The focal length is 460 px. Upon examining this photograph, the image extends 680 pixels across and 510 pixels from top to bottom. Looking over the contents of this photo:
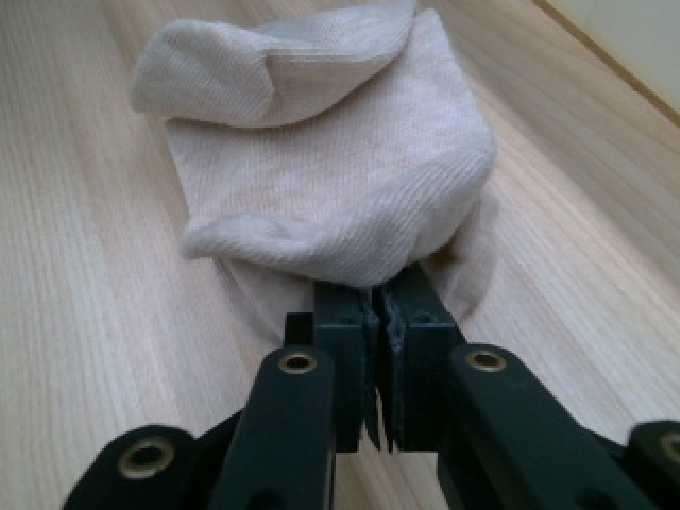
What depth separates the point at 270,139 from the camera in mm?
112

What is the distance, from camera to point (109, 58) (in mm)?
179

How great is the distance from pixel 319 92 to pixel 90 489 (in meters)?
0.090

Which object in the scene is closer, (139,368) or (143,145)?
(139,368)

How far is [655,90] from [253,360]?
14.8 cm

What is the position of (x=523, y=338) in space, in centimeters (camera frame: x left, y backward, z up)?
(-4.6, -11.7, -2.1)

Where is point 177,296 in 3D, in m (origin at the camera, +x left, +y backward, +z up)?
(0.045, -0.126, -0.011)

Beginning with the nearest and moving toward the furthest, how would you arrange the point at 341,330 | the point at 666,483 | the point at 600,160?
1. the point at 666,483
2. the point at 341,330
3. the point at 600,160

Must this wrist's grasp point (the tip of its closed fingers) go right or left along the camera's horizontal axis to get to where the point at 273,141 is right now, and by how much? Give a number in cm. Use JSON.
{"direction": "left", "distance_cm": 2.1}

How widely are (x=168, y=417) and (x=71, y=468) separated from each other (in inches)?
0.97

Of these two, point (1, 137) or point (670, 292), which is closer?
point (670, 292)

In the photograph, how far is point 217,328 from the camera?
0.397 feet

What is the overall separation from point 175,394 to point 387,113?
0.085m

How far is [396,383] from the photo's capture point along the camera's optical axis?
0.233 ft

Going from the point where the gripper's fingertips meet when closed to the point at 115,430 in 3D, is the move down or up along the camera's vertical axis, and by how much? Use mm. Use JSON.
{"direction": "down", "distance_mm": 36}

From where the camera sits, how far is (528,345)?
0.116 meters

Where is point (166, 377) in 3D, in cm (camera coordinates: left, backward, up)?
(4.4, -11.5, -3.1)

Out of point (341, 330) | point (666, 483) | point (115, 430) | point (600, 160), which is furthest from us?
point (600, 160)

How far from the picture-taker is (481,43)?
0.172 m

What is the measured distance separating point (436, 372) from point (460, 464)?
0.013 m

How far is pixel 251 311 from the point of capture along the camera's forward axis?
0.366 feet

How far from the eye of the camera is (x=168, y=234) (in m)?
0.136

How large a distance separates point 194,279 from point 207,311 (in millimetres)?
11

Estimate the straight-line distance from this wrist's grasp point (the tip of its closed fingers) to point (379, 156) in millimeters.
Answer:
30

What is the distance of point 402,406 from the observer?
71 millimetres

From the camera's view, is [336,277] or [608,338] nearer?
[336,277]

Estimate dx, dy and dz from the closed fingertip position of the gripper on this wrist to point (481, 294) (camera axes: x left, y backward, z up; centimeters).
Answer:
(-3.0, -0.2, -0.3)
